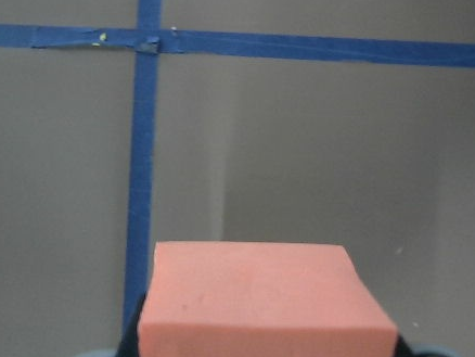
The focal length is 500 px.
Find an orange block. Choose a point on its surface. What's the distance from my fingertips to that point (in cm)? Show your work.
Where the fingertips would meet: pixel (252, 317), depth ≈ 16.0 cm
Orange block: pixel (242, 318), depth ≈ 11.3 cm
Forward = object depth - fingertip depth = 11.3 - 16.0 = -4.7 cm
Right of the fingertips ≈ -0.6 cm
Down from the fingertips ≈ -1.7 cm
Total distance = √(forward² + right² + down²) = √((-4.7)² + (-0.6)² + (-1.7)²) = 5.0 cm
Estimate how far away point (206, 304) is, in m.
0.119
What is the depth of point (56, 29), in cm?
21.7
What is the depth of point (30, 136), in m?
0.220
